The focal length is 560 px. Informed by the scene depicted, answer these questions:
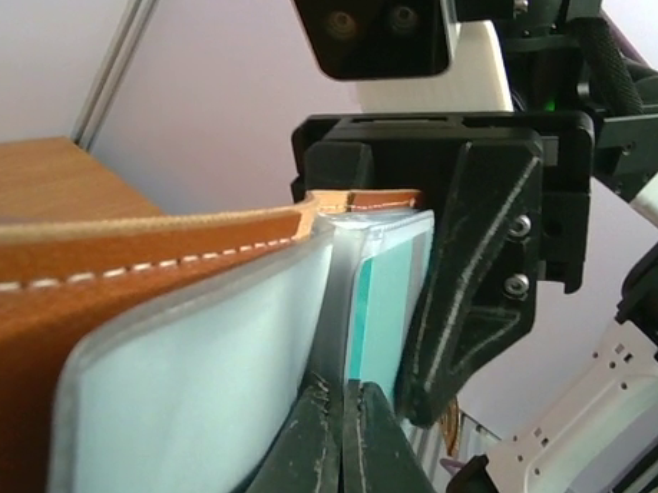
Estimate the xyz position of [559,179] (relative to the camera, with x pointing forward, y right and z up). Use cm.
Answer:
(18.2, 7.6, 2.2)

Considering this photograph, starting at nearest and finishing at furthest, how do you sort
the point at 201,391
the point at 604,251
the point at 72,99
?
the point at 201,391 → the point at 604,251 → the point at 72,99

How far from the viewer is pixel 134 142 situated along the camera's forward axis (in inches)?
36.57

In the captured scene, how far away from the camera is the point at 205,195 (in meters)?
0.91

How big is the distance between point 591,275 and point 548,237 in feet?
2.12

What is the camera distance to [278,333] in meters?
0.08

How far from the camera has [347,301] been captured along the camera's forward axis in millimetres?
96

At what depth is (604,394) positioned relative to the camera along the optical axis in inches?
18.44

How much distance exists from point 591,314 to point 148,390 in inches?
32.83

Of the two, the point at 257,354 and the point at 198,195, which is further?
the point at 198,195

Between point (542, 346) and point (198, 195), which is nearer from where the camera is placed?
point (542, 346)

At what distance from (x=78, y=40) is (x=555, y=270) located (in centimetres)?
81.7

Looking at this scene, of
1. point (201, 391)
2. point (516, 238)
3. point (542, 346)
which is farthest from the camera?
point (542, 346)

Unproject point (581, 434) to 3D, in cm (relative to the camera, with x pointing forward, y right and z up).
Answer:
(48.1, 21.5, -16.0)

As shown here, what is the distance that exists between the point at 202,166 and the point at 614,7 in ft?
2.05

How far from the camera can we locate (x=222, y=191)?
0.90 metres

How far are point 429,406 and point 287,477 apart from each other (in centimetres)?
6.9

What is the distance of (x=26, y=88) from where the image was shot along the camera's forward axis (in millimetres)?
782

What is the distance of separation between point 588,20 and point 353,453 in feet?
0.75

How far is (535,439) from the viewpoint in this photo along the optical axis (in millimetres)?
510

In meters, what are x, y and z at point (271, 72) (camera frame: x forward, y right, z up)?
(0.828, -0.086, 0.261)

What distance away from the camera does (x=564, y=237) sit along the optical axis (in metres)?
0.19

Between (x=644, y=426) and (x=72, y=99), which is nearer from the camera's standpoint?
(x=644, y=426)
